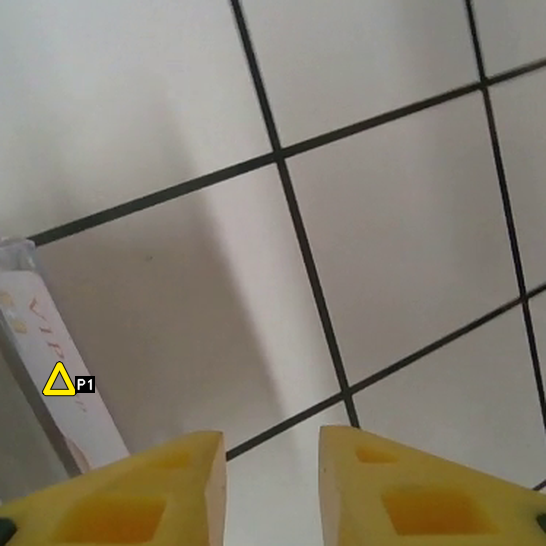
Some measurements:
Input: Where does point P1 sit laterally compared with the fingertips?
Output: Left: 2.0 inches.
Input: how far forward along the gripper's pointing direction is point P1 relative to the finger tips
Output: 1.6 inches.
